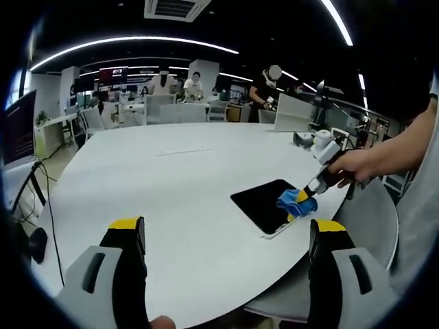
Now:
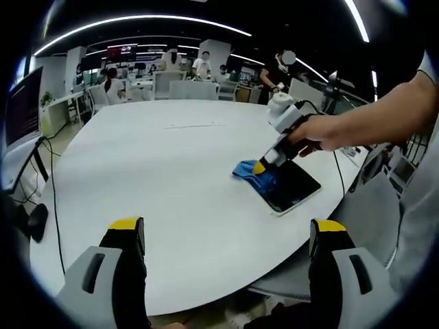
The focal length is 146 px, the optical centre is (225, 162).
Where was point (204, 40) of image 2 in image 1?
[193, 60]
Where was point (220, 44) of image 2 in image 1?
[209, 63]
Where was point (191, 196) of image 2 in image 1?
[186, 224]
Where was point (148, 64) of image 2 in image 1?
[140, 86]
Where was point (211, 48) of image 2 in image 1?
[200, 68]
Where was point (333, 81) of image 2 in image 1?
[321, 90]
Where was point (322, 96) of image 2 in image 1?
[311, 107]
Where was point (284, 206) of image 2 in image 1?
[279, 227]
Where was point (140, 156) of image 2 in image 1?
[135, 185]
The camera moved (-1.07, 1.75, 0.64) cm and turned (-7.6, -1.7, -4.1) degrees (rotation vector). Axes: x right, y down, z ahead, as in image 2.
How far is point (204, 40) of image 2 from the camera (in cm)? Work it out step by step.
Match in image 1: (193, 60)
Lens distortion: too large to triangulate
Estimated depth: about 344.5 cm
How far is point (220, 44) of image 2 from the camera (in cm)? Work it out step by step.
Match in image 1: (209, 63)
Lens distortion: too large to triangulate
Estimated depth: about 353.6 cm
